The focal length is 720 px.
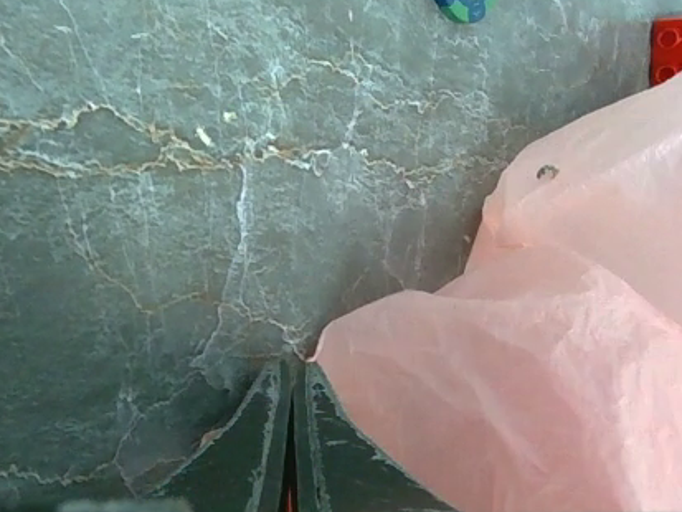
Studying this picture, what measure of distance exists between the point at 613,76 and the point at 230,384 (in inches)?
9.21

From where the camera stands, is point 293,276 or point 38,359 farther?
point 293,276

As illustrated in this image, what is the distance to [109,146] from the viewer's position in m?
0.11

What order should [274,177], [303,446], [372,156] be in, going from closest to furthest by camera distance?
1. [303,446]
2. [274,177]
3. [372,156]

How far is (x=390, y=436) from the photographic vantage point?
0.14 metres

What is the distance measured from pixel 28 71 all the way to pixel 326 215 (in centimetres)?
7.5

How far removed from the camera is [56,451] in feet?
0.36

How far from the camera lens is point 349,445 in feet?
0.32

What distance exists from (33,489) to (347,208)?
0.09m

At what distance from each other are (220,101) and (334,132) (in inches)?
1.38

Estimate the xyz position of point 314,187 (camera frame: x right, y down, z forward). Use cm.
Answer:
(-0.6, -1.5, 15.6)

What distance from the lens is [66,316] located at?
110mm

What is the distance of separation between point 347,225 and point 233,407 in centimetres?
5.1

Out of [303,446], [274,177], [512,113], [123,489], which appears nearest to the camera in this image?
[303,446]

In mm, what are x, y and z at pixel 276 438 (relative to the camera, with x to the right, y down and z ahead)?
(-9, 26, 101)

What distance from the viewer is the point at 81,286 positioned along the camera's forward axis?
0.367 ft

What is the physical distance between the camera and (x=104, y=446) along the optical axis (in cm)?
11.9

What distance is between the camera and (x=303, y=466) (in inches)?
3.56

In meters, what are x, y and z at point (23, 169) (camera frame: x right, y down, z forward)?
(-0.046, -0.013, 0.102)

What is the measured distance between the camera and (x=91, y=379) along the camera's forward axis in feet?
0.38

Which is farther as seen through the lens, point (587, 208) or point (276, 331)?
point (587, 208)

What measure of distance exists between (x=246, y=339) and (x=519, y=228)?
92 millimetres

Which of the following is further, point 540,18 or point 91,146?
point 540,18
